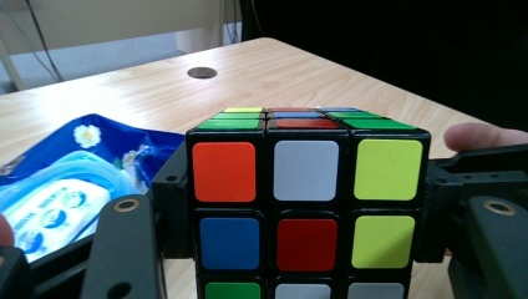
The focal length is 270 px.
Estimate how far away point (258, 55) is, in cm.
54.3
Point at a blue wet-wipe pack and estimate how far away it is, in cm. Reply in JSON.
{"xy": [96, 162], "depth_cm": 22.6}
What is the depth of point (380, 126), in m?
0.071
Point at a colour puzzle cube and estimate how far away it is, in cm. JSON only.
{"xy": [306, 175], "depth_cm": 6.9}
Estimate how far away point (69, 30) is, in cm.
122.8
